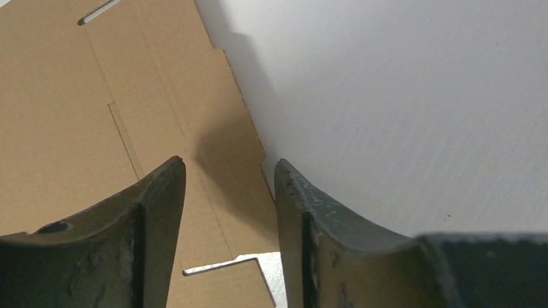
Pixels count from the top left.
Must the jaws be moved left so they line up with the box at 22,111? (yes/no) Yes
